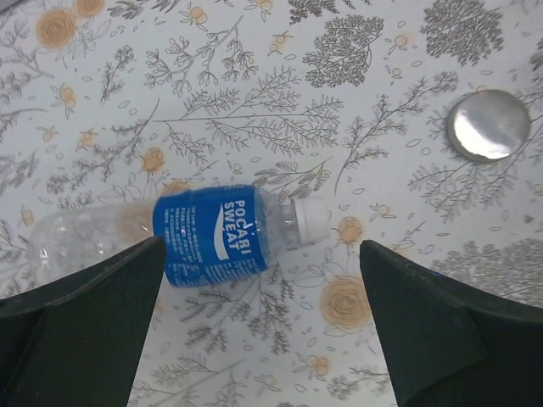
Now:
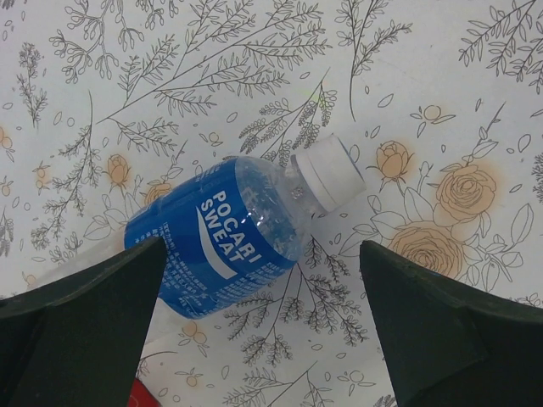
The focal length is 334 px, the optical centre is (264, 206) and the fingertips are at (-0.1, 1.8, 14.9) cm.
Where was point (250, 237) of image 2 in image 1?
[250, 235]
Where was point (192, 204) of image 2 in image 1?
[217, 201]
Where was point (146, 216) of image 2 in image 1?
[177, 197]
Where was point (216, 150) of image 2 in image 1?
[235, 176]
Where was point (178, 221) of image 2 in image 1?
[203, 208]
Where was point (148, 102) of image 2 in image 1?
[200, 124]
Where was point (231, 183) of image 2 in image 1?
[250, 198]
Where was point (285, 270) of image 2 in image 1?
[259, 270]
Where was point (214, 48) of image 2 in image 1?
[262, 111]
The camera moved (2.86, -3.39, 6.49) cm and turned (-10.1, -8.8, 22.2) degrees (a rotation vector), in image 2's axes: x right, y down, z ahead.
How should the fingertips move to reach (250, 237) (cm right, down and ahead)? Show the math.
Same point in image 1: (250, 235)
Lens distortion: small
With the camera's turn undone = (250, 235) rotated by (10.1, 8.8, -22.2) degrees = (301, 171)
Parallax in y = 171 - 237 = -66 px
Pixels from centre = 171 - 206 = -35 px
Depth = (focal length * move down - pixels from centre * move ahead) / parallax = (334 * (-3.39) - (-35) * 6.49) / (-66) = (-1132.26 - (-227.15)) / (-66) = -905.11 / (-66) = 13.7 cm
Right of the camera = (x - centre x) * depth / focal length = (250 - 264) * 13.7 / 334 = -0.6 cm
Down from the camera = (y - centre y) * depth / focal length = (237 - 206) * 13.7 / 334 = 1.3 cm
Offset = (right, down, depth) - fingertips = (-0.6, 1.3, 13.7) - (-0.1, 1.8, 14.9) = (-0.5, -0.5, -1.2) cm
Would closing now pinch that exact spot? maybe
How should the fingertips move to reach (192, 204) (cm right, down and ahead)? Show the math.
Same point in image 1: (217, 201)
Lens distortion: small
With the camera's turn undone = (217, 201) rotated by (10.1, 8.8, -22.2) degrees = (257, 152)
Parallax in x = 257 - 192 = 65 px
Pixels from centre = 257 - 264 = -7 px
Depth = (focal length * move right - pixels from centre * move ahead) / parallax = (334 * 2.86 - (-7) * 6.49) / 65 = (955.24 - (-45.43)) / 65 = 1000.67 / 65 = 15.4 cm
Right of the camera = (x - centre x) * depth / focal length = (192 - 264) * 15.4 / 334 = -3.3 cm
Down from the camera = (y - centre y) * depth / focal length = (204 - 206) * 15.4 / 334 = -0.1 cm
Offset = (right, down, depth) - fingertips = (-3.3, -0.1, 15.4) - (-0.1, 1.8, 14.9) = (-3.2, -1.9, 0.5) cm
Would closing now pinch that exact spot? no
